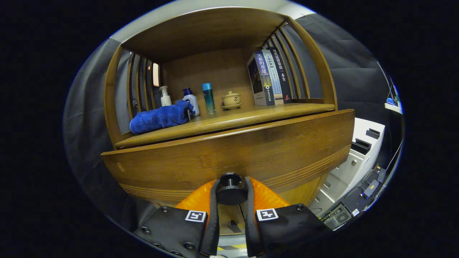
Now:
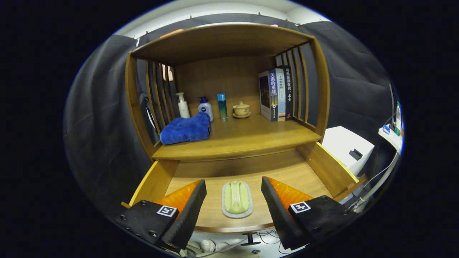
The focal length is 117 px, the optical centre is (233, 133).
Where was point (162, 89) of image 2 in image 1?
[144, 81]
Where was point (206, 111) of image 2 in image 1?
[190, 103]
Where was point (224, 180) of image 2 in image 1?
hidden
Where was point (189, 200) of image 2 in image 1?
on the gripper
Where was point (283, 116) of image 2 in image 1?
[280, 99]
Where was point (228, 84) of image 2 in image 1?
[215, 77]
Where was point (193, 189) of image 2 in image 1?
on the gripper
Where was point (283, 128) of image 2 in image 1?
[283, 106]
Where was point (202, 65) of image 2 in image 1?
[188, 61]
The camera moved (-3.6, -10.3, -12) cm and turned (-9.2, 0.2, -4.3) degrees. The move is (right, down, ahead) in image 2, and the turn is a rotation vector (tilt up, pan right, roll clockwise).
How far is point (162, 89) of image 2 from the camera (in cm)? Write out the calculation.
Same point in image 1: (144, 81)
Lens distortion: too large to triangulate
Depth ~ 38.6 cm
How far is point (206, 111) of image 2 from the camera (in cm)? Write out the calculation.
Same point in image 1: (190, 103)
Lens distortion: too large to triangulate
Depth ~ 54.4 cm
